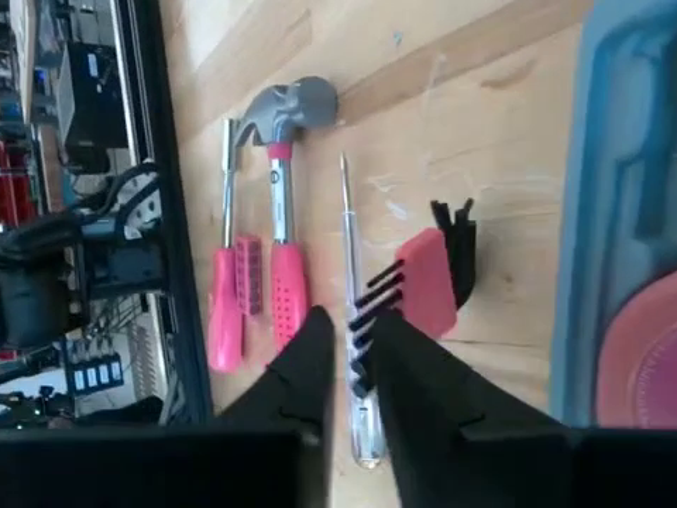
Q1. Camera-to-red bit holder @ x=426, y=287 range? Tell me briefly.
A1. It's about 12.0 centimetres away.

Q2. How far is pixel x=14, y=162 to the red bit holder @ x=426, y=287? Tell me briefly.
A2. It's about 290.2 centimetres.

Q3. Please tell me the depth of pixel x=255, y=181 as seen from the camera. Tell me briefly.
A3. Around 27.1 centimetres.

Q4. How far into the scene is pixel x=492, y=352, counting from the camera? Tell me briefly.
A4. 14.7 centimetres from the camera.

Q5. How distant is pixel x=291, y=315 from pixel x=255, y=181? Tell me briefly.
A5. approx 8.9 centimetres

Q6. Check if pixel x=494, y=277 is closer to camera than pixel x=14, y=162. Yes or no?
A6. yes

Q7. Given pixel x=144, y=62 and pixel x=476, y=325, return the one closer to the camera. Tell me briefly.
A7. Pixel x=476, y=325 is the nearer one.

Q8. What's the as-the-crow-flies distance from pixel x=494, y=277 to pixel x=476, y=325? Tell me briefly.
A8. Estimated: 1.9 centimetres.

